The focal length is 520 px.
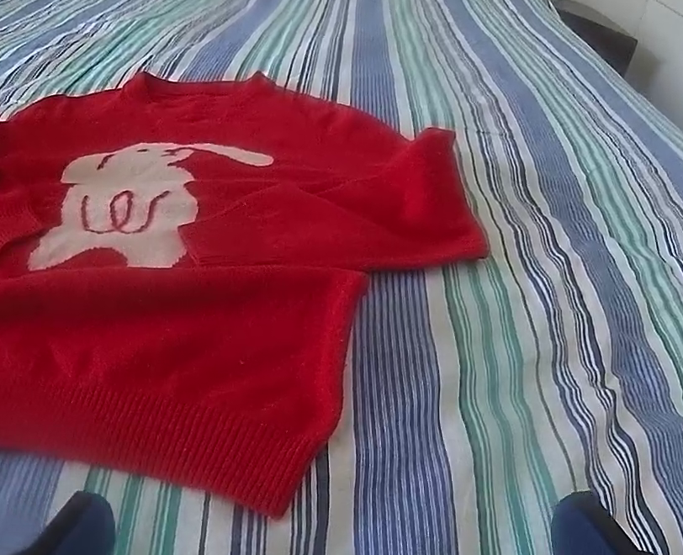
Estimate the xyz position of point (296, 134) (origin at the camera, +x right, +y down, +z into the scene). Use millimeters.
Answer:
(-42, -136, 479)

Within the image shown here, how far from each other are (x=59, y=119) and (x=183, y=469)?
40.2 cm

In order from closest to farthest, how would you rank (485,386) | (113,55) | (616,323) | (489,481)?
(489,481) < (485,386) < (616,323) < (113,55)

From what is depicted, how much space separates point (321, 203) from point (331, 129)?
0.128m

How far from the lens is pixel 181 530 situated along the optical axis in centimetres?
21.2

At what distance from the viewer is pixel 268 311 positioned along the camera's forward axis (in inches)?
12.54

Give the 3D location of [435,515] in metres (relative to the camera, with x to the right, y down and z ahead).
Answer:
(0.048, 0.119, 0.240)

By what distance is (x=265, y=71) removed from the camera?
58.1 cm

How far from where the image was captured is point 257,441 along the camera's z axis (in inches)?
9.96

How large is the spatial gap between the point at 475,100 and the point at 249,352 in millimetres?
473

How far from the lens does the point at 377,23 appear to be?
2.717 ft

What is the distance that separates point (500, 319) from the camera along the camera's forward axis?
352 millimetres

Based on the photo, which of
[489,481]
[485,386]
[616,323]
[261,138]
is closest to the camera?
[489,481]

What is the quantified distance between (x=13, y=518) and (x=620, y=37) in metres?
2.006

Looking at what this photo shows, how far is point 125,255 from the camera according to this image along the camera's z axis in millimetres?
337

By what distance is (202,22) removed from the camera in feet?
2.455

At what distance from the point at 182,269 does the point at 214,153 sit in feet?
0.501

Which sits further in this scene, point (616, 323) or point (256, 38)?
point (256, 38)

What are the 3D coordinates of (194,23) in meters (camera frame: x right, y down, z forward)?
(-0.227, -0.412, 0.738)

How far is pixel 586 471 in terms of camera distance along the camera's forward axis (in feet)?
0.885

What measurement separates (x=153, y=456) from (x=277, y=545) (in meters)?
0.076

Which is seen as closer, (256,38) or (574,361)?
(574,361)
